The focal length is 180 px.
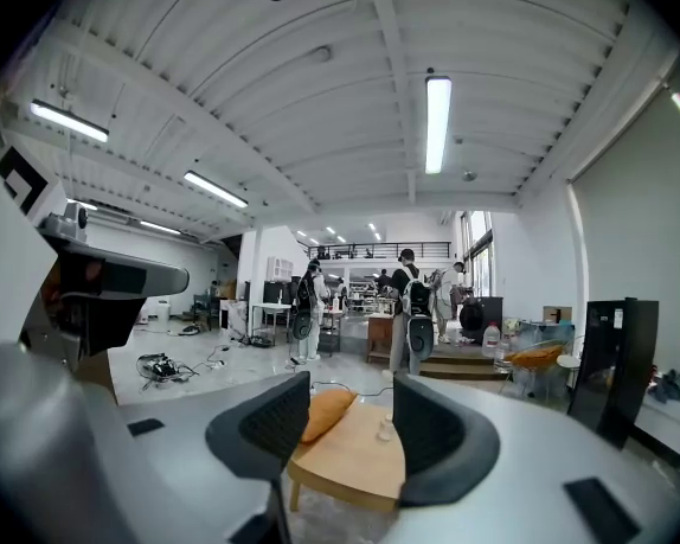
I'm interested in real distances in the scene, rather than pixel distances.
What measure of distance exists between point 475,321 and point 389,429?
2916mm

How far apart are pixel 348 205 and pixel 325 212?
0.483 m

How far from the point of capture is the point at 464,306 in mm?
2828

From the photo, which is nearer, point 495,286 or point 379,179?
point 379,179

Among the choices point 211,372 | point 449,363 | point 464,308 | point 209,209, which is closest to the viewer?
point 211,372

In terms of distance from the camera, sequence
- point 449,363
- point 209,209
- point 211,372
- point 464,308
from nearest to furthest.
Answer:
point 211,372, point 449,363, point 464,308, point 209,209

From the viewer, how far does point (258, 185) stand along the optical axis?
277.8 centimetres

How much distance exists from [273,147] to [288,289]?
107.21 inches

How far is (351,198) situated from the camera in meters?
3.146

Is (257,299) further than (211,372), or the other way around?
(257,299)

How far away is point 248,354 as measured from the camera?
246.6cm

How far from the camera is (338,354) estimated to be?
9.157 ft

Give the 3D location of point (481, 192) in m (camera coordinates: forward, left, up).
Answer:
(2.324, -2.303, 1.356)

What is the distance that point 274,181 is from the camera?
2.520m

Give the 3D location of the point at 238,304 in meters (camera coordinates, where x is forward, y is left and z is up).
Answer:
(3.604, 2.211, -0.672)

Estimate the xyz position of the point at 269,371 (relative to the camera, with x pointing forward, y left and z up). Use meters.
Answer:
(1.968, 0.892, -1.220)

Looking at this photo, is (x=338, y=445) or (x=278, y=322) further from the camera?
(x=278, y=322)

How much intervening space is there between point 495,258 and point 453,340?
83.52 inches

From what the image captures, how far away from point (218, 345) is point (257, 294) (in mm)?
1397

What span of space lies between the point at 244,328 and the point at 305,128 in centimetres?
387.5

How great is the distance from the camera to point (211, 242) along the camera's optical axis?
5.123 meters

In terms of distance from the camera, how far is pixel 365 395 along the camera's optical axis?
1.540 meters

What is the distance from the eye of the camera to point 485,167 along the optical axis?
5.824ft
